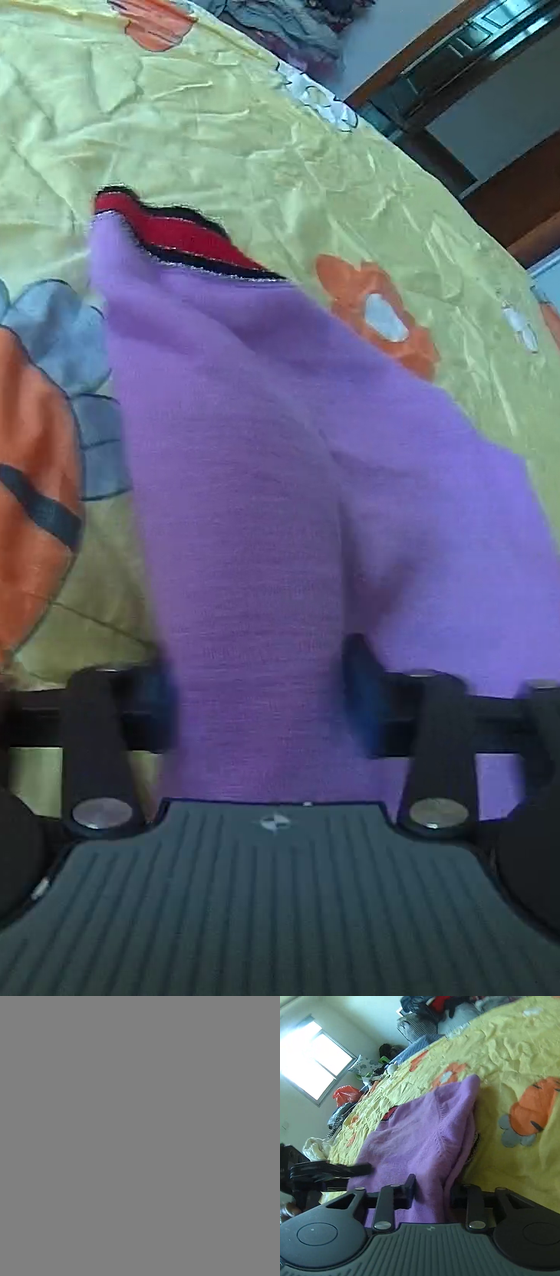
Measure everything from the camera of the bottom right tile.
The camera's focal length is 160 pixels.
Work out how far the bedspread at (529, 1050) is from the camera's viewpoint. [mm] about 167 millimeters
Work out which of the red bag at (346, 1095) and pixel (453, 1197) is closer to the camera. pixel (453, 1197)
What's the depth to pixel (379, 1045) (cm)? about 273.7 centimeters
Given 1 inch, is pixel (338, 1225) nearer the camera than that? no
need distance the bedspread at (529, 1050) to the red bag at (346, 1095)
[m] about 1.716 meters
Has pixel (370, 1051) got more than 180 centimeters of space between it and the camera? yes
